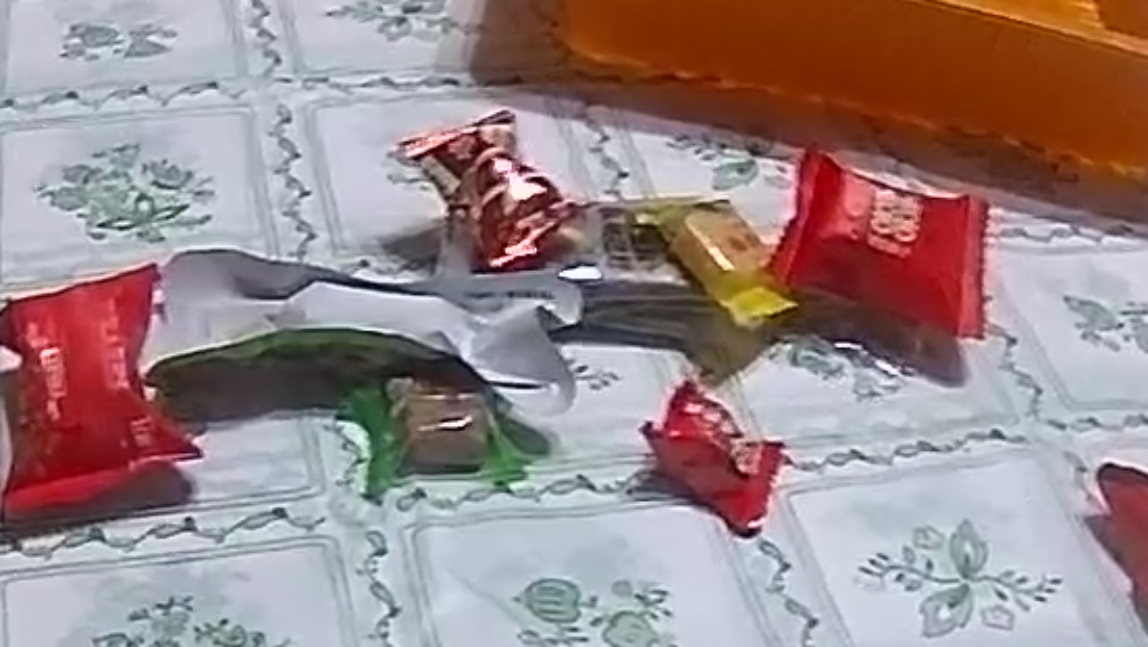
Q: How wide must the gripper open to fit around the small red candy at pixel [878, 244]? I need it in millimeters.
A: About 37 millimeters.
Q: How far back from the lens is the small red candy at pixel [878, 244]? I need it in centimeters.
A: About 43.1 centimeters.
